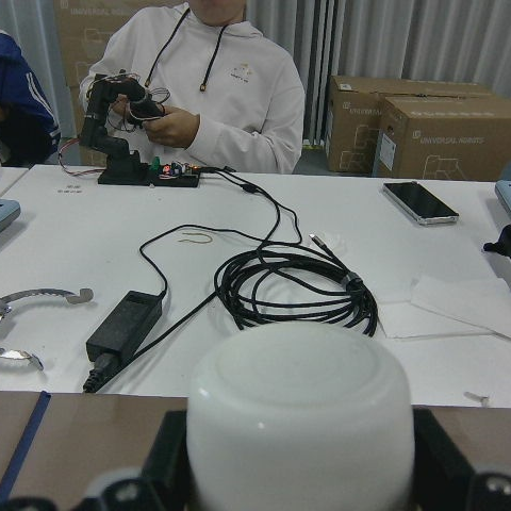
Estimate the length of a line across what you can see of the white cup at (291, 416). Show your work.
Actual span ≈ 5.4 cm
Opposite edges: (187, 416), (411, 416)
Apparent span = 411 - 187 = 224 px
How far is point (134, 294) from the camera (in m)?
0.629
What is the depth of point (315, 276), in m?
0.727
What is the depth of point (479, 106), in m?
2.523
